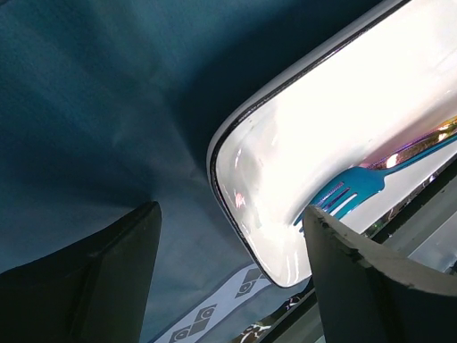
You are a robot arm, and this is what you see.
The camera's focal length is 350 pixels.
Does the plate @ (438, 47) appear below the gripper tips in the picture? no
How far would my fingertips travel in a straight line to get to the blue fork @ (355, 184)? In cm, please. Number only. 9.4
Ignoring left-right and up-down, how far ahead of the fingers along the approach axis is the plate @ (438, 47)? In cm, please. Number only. 9.7
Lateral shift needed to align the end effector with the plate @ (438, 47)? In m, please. right by 0.116
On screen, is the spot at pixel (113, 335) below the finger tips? yes
